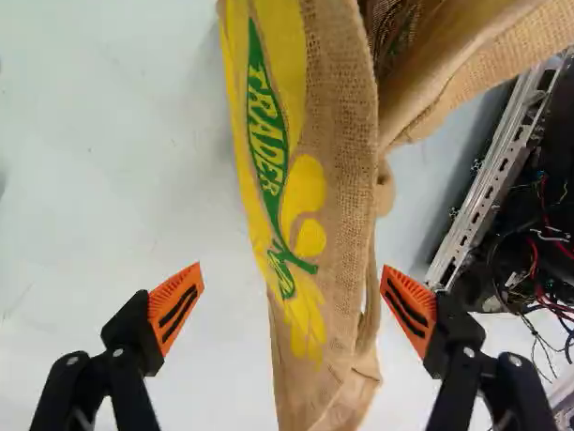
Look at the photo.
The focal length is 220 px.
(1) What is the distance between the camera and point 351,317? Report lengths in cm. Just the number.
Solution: 15.4
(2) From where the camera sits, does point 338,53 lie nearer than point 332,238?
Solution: yes
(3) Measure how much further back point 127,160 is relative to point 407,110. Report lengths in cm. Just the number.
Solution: 24.1
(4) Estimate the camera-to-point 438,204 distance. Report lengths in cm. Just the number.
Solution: 50.3
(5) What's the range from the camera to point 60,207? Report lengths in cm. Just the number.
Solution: 38.9
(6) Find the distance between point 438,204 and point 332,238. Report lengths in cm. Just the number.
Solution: 48.0
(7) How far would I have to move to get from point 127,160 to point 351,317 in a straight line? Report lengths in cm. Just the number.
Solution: 41.1
